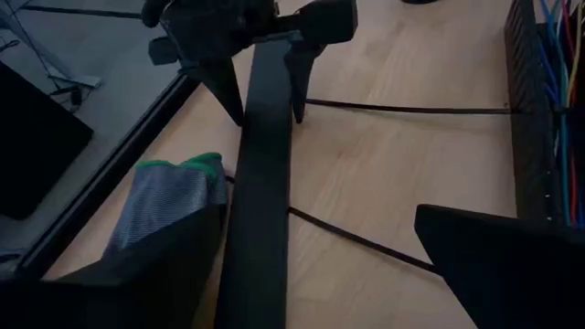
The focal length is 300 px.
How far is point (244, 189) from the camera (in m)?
0.268
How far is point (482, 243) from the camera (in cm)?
7.6
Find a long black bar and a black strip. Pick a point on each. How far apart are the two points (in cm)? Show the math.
Long black bar: at (53, 240), depth ≈ 28.9 cm
Black strip: at (132, 14), depth ≈ 258.8 cm
Difference in the image plane ≈ 185.4 cm
Depth difference = 258.8 − 28.9 = 229.9 cm
Total distance = √(difference in the image plane² + depth difference²) = √(185.4² + 229.9²) = 295.3 cm
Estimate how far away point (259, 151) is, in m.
0.286
